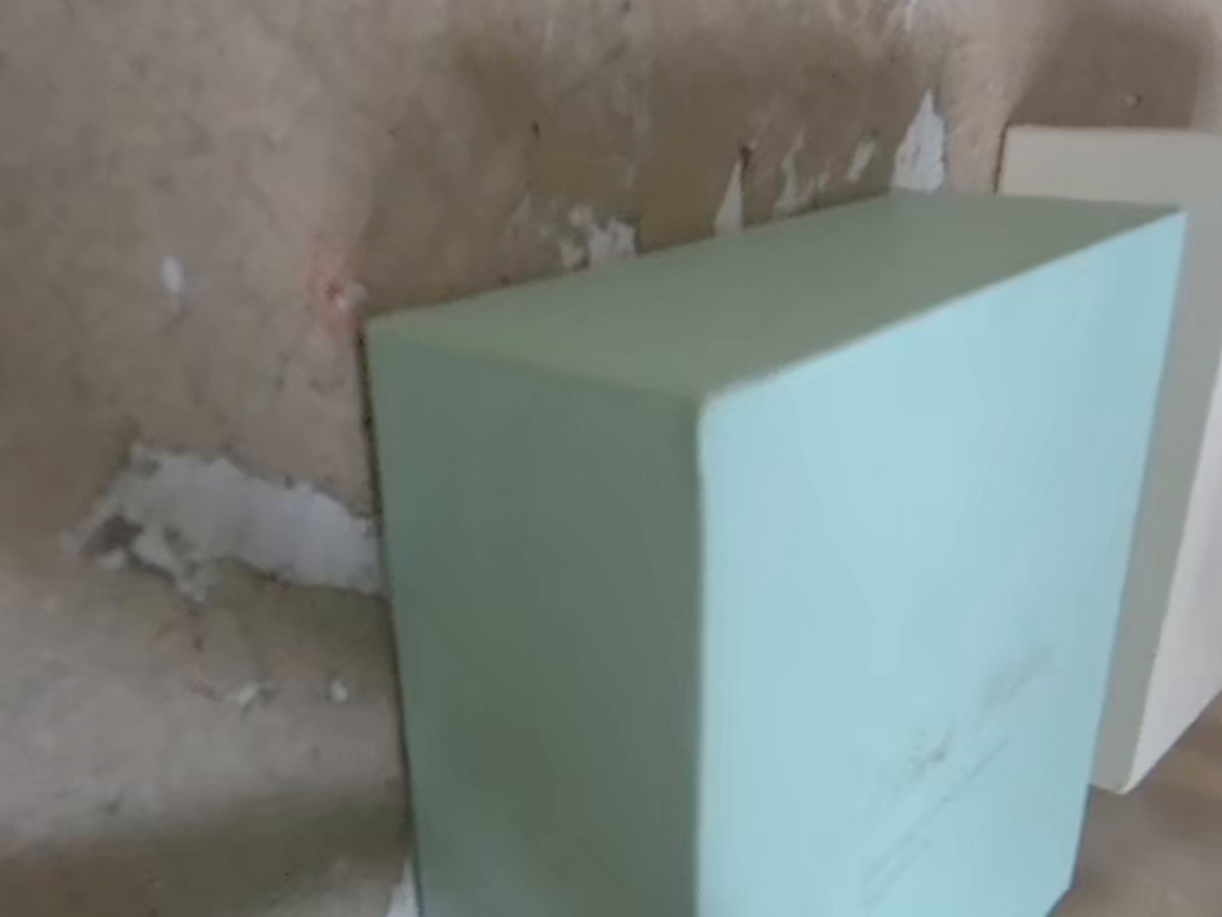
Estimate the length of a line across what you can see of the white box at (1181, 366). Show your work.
Physical span ≈ 8.9 cm
Edges: (1160, 756), (1195, 133)
Apparent span = √((1195 - 1160)² + (756 - 133)²) = 624 px
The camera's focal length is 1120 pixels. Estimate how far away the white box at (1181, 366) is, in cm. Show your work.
Depth = focal length × physical span / apparent span = 1120 × 8.9 / 624 = 16.0 cm
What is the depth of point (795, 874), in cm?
9.5
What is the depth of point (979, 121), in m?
0.16
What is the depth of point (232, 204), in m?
0.08
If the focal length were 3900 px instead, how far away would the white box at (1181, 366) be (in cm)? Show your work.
Depth = focal length × physical span / apparent span = 3900 × 8.9 / 624 = 55.6 cm
